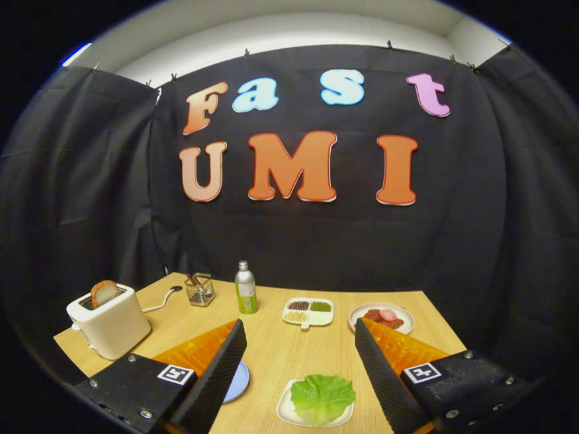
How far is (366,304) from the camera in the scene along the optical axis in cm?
59.8

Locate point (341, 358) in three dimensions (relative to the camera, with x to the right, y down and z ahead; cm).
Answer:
(11.8, 37.6, 39.3)

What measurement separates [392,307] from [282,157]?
755mm

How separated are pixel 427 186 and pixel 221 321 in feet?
2.96

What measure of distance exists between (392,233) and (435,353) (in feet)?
2.49

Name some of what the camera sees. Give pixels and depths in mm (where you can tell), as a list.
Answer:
- toaster (109, 324)
- blue plate (238, 382): 308 mm
- bread slice (105, 293)
- white tray (288, 413)
- table (270, 344): 468 mm
- bottle (245, 288): 614 mm

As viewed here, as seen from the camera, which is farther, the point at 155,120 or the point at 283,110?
the point at 155,120

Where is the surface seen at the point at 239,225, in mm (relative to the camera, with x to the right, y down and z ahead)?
(-223, 44, 959)

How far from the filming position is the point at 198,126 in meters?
1.00

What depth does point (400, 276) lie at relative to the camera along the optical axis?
762 mm

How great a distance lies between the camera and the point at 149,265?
109.4 cm

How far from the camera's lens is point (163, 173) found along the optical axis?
1.11 metres

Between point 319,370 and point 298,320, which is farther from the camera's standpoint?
point 298,320

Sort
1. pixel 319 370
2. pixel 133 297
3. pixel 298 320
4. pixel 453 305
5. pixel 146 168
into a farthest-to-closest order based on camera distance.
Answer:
1. pixel 146 168
2. pixel 453 305
3. pixel 298 320
4. pixel 133 297
5. pixel 319 370

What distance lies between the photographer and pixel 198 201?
1.03 m

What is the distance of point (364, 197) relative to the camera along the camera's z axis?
0.78 meters

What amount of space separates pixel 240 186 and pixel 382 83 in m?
0.84

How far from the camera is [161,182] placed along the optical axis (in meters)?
1.12
